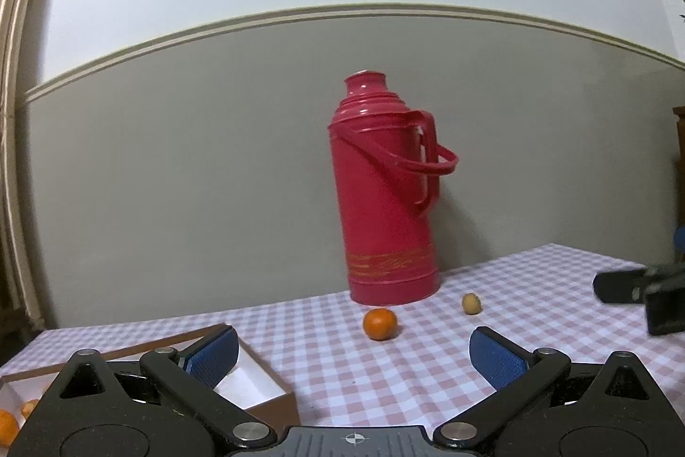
[request] In this wrist photo, which way must the small tan fruit located at <471, 303> be shifted sideways to sit at the horizontal centre?
[reply] left
[request] In terms of width, is the red thermos smaller than 10cm? Yes or no?
[reply] no
[request] Work out the camera-relative left/right, up/down and forward/back move that takes the red thermos located at <386, 195> to the spot where the small tan fruit located at <471, 303> is. [centimetres] A rough figure will do. Use signs: + is left and up and forward.
[reply] [-11, -15, -7]
